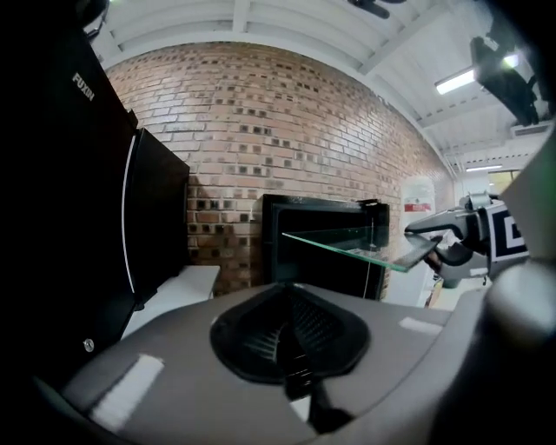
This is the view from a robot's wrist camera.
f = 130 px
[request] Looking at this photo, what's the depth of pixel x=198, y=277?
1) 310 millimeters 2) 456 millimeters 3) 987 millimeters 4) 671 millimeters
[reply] 2
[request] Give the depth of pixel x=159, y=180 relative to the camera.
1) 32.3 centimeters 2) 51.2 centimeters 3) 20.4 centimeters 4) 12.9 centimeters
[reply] 1
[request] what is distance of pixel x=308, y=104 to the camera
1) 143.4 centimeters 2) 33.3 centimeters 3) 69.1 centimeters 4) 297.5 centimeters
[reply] 3
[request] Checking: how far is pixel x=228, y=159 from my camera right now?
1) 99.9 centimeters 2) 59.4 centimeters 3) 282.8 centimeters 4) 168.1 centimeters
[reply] 2
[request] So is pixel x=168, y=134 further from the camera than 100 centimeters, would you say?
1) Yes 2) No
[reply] 2
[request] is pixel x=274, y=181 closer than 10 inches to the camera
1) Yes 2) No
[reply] 2
